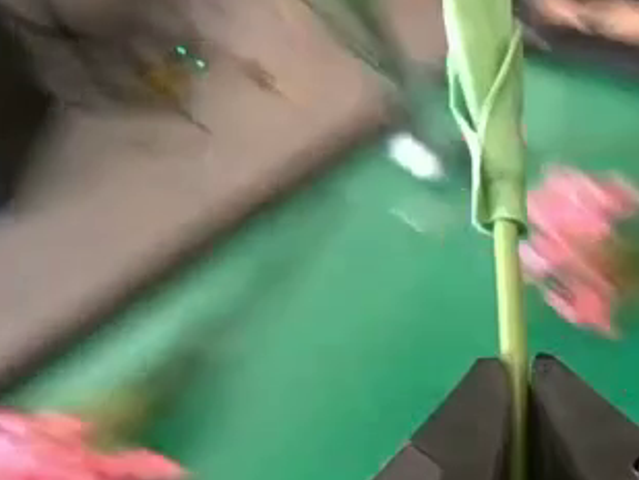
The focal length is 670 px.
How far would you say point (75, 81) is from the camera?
308.1cm

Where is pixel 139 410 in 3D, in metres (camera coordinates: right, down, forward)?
(-0.119, 0.116, 0.479)

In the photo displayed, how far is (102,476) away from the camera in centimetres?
43.6

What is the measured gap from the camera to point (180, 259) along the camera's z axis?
608 millimetres

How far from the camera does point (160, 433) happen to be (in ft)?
1.587

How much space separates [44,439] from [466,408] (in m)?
0.438

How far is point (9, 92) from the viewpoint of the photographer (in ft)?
8.331

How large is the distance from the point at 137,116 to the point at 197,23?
2.638 feet

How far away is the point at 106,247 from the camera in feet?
7.080

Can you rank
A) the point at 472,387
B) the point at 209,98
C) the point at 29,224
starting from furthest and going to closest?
the point at 209,98 → the point at 29,224 → the point at 472,387

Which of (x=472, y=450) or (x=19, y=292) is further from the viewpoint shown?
(x=19, y=292)

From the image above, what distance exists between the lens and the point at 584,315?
1.472 ft

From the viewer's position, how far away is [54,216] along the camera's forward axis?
7.686ft

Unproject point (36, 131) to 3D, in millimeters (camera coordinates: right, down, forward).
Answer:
(-999, -387, 2671)

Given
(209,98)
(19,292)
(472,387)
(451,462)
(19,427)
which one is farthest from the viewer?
(209,98)

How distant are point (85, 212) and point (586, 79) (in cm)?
191.4

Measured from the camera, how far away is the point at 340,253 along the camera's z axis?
586 mm

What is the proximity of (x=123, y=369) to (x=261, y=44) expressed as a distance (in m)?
2.695

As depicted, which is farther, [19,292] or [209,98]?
[209,98]

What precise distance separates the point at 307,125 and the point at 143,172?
57.7 centimetres

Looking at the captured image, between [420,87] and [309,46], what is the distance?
8.376ft

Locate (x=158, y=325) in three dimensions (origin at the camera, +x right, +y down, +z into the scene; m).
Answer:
(-0.125, 0.070, 0.568)

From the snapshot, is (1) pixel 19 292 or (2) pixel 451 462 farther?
(1) pixel 19 292
